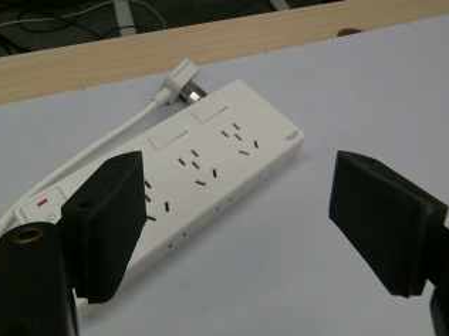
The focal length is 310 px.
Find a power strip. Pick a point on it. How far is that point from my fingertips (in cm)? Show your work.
Where the fingertips would meet: pixel (246, 175), depth ≈ 11.2 cm
Power strip: pixel (213, 149), depth ≈ 24.3 cm
Ahead = object depth − fingertip depth = 24.3 − 11.2 = 13.1 cm
Right of the fingertips ≈ -1.4 cm
Down from the fingertips ≈ -1.8 cm
Total distance = √(ahead² + right² + down²) = √(13.1² + (-1.4)² + (-1.8)²) = 13.3 cm
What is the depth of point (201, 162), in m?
0.236
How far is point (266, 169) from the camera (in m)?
0.244
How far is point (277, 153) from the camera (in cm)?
24.5
